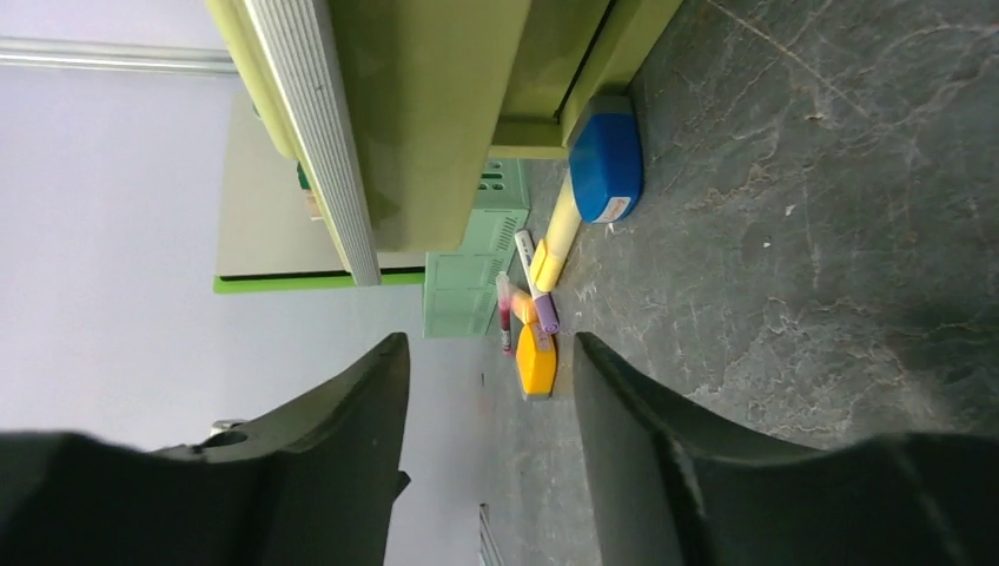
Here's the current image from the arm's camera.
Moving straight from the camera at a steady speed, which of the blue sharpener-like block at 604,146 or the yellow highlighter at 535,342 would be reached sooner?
the blue sharpener-like block
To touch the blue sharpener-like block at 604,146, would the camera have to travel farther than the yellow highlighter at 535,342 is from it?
no
